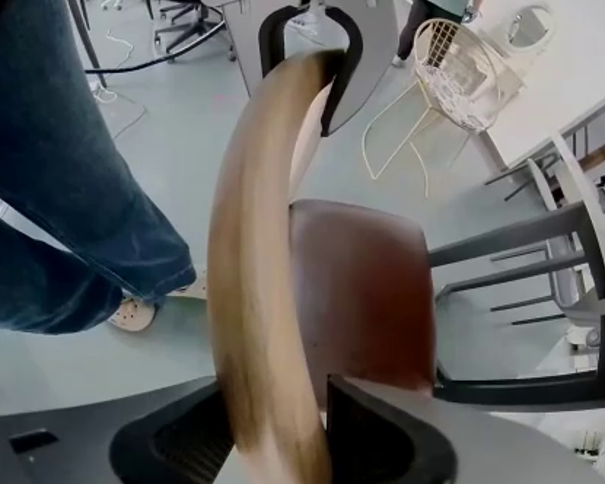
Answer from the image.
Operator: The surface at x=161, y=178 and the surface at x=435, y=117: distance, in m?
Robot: 2.021 m
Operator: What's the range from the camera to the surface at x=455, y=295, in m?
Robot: 1.005 m
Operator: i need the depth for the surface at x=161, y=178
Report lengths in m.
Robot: 0.765 m
